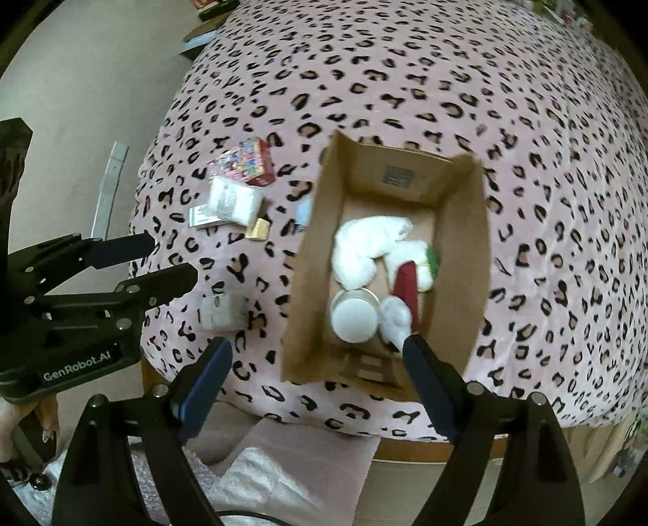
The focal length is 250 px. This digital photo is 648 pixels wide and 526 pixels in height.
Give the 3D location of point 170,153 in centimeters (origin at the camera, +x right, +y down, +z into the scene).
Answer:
(-35.5, -26.8, 46.3)

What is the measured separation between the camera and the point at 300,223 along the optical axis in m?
0.383

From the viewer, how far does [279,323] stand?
0.383m

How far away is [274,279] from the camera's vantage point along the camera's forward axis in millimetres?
388

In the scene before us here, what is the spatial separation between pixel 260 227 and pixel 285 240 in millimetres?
46

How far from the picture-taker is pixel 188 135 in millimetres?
454

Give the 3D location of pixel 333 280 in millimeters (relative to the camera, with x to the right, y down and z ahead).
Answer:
(18, 17, 352)

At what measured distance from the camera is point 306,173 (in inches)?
15.26

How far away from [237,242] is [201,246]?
79 mm

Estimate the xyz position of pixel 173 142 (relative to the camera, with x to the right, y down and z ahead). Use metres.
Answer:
(-0.352, -0.299, 0.464)

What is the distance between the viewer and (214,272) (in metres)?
0.411

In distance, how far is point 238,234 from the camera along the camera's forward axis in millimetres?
406

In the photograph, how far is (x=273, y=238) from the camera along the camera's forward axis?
1.284ft

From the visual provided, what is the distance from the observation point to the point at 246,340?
39.2 cm
